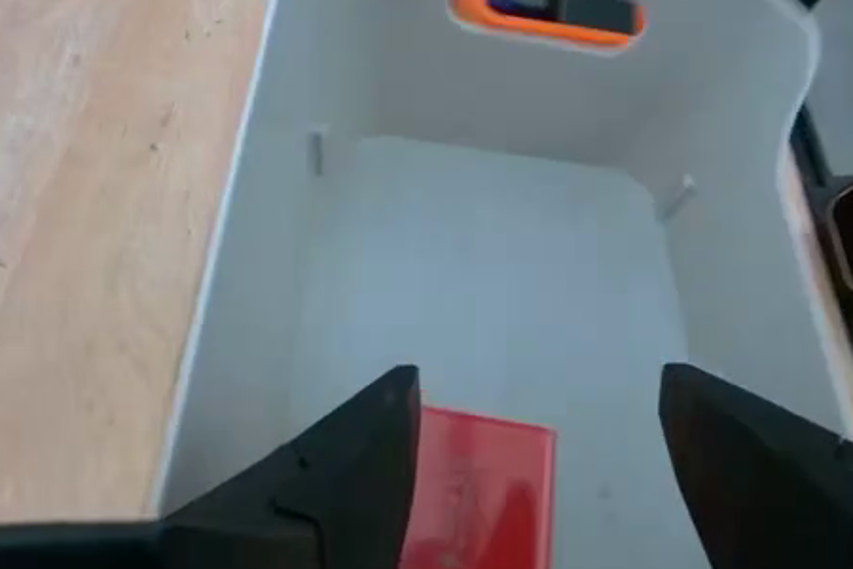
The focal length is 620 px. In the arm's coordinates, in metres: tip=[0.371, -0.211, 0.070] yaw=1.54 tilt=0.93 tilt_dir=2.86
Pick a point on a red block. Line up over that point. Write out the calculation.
Red block: pixel (474, 497)
Where the gripper would land: (462, 453)
Gap right in the image ≈ 0.003 m
Gap up in the image ≈ -0.010 m
Image right, in the arm's axes = (cos(yaw), sin(yaw)) = (cos(1.54), sin(1.54)) = (0.031, 1.000)
Image up, in the arm's axes = (-sin(yaw), cos(yaw)) = (-1.000, 0.031)
Move = gap right * image right + gap up * image up = 0.003 * (0.031, 1.000) + (-0.010) * (-1.000, 0.031) = (0.010, 0.003) m
Target = tip + move = (0.371, -0.211) + (0.010, 0.003) = (0.381, -0.208) m
Length of the move = sqrt(0.010^2 + 0.003^2) = 0.010 m
Lined up already (within 0.02 m)? 0.010 < 0.02, so yes
